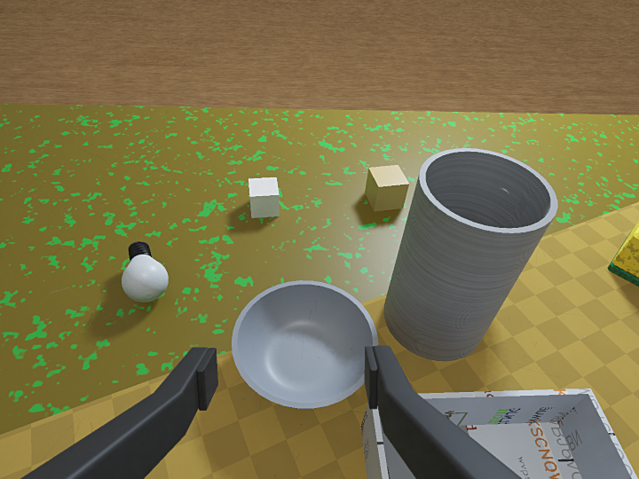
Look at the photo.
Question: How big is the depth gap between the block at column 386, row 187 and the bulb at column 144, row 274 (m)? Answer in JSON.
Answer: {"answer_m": 0.078}

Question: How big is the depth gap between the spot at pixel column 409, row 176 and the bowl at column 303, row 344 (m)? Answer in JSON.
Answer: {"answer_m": 0.137}

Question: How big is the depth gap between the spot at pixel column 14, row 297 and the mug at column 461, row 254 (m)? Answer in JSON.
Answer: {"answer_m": 0.082}

